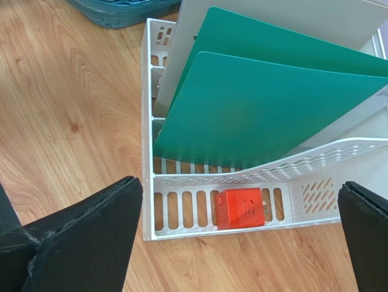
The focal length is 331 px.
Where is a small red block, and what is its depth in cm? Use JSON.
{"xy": [240, 208], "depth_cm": 49.9}
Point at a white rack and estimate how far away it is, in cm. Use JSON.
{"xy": [150, 118], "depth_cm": 45.7}
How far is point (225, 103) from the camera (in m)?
0.34
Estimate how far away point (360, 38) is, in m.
0.42
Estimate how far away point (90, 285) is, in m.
0.10
